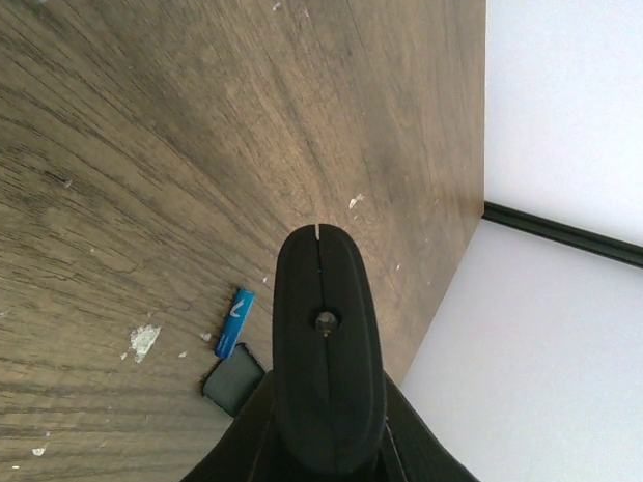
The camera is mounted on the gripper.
How far back from the lens is pixel column 77, row 239? A rough figure will do.
Answer: ~15 cm.
How far off is pixel column 434, row 327 from whoever took this picture? A rough figure will do.
Answer: ~79 cm.
How far back from the lens is pixel column 39, row 278? A rough figure will do.
Answer: ~15 cm.
Between pixel column 224, row 358 and pixel column 376, row 179, which is nearer the lens?
Answer: Pixel column 224, row 358.
Depth to pixel column 46, row 292, please. A rough figure will do.
Answer: ~15 cm.
What's the depth to pixel column 320, row 421? A rough figure will do.
Answer: ~6 cm.
